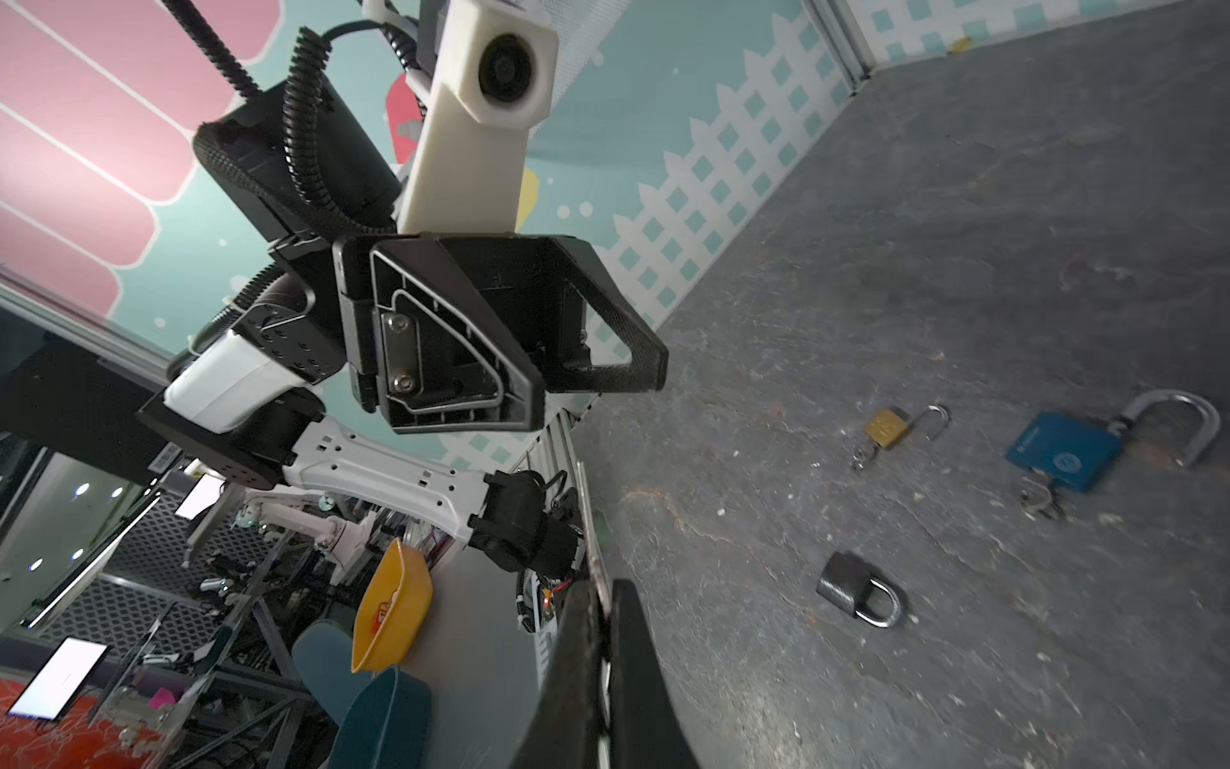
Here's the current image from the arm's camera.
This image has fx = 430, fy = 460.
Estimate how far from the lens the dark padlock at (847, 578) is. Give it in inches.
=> Estimated at 12 in.
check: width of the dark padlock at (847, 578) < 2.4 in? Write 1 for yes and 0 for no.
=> 1
